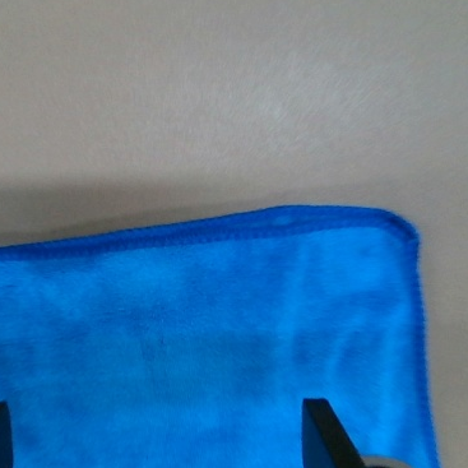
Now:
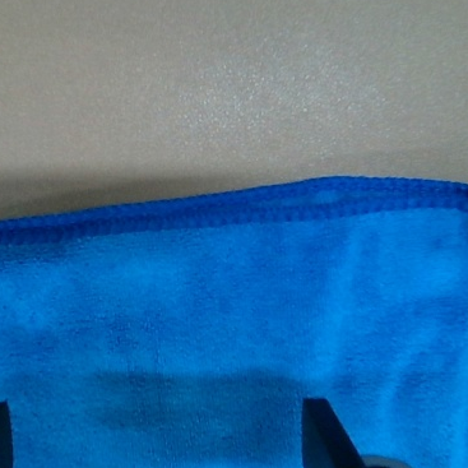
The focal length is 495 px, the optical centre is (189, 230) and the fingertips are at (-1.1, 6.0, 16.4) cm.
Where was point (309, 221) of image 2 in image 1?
[270, 238]
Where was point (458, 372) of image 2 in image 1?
[383, 346]
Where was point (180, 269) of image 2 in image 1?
[178, 274]
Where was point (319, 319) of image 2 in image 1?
[279, 309]
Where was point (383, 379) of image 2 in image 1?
[328, 352]
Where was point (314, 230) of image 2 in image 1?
[274, 244]
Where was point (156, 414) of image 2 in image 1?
[162, 381]
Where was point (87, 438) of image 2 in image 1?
[112, 399]
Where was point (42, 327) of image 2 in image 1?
[79, 318]
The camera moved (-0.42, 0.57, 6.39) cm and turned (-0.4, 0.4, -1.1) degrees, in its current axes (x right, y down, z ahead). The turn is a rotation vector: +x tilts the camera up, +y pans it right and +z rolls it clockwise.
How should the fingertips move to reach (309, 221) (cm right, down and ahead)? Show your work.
Same point in image 1: (270, 238)
Lens distortion: small
Corrected for the turn = (270, 238) rotated by (0.4, -0.4, 1.1) degrees = (266, 236)
Disparity in x = 266 - 309 = -43 px
Pixels from centre = 266 - 189 = 77 px
Depth = (focal length * move right - pixels from centre * move ahead) / disparity = (495 * (-0.42) - 77 * 6.39) / (-43) = (-207.9 - 492.03) / (-43) = -699.93 / (-43) = 16.3 cm
Right of the camera = (x - centre x) * depth / focal length = (309 - 189) * 16.3 / 495 = 4.0 cm
Down from the camera = (y - centre y) * depth / focal length = (221 - 230) * 16.3 / 495 = -0.3 cm
Offset = (right, down, depth) - fingertips = (4.0, -0.3, 16.3) - (-1.1, 6.0, 16.4) = (5.1, -6.3, -0.1) cm
Would the fingertips close on that exact spot? no
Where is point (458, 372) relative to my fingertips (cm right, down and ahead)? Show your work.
Same point in image 1: (383, 346)
Lens distortion: small
Corrected for the turn = (383, 346) rotated by (0.4, -0.4, 1.1) degrees = (376, 346)
Disparity in x = 376 - 458 = -82 px
Pixels from centre = 376 - 189 = 187 px
Depth = (focal length * move right - pixels from centre * move ahead) / disparity = (495 * (-0.42) - 187 * 6.39) / (-82) = (-207.9 - 1194.93) / (-82) = -1402.83 / (-82) = 17.1 cm
Right of the camera = (x - centre x) * depth / focal length = (458 - 189) * 17.1 / 495 = 9.3 cm
Down from the camera = (y - centre y) * depth / focal length = (372 - 230) * 17.1 / 495 = 4.9 cm
Offset = (right, down, depth) - fingertips = (9.3, 4.9, 17.1) - (-1.1, 6.0, 16.4) = (10.4, -1.1, 0.7) cm
Would the fingertips close on that exact spot? no
